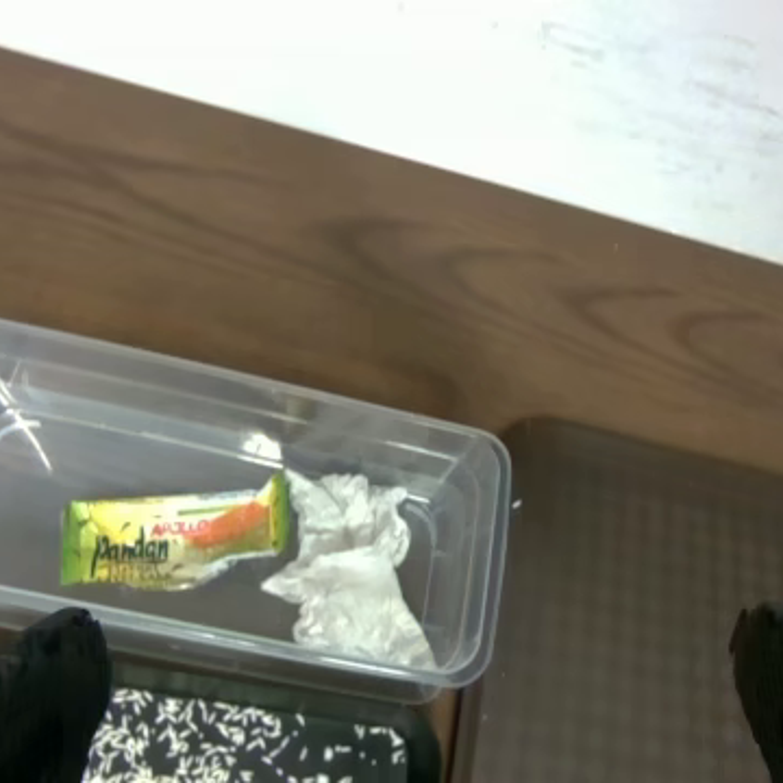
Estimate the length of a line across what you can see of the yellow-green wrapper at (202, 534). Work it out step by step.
True size ≈ 12.9 cm
Endpoints: (62, 554), (288, 522)
Size in the image = sqrt((288 - 62)^2 + (554 - 522)^2) = 228 px
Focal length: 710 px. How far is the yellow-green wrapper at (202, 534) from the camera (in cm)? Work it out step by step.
Distance from the camera = focal length * true size / size in the image = 710 * 12.9 / 228 = 40.2 cm
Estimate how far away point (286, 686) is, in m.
0.403
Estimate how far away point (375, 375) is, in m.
0.514
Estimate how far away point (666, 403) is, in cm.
55.1
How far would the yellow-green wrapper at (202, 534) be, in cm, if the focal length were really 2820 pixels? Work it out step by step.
Distance from the camera = focal length * true size / size in the image = 2820 * 12.9 / 228 = 159.6 cm
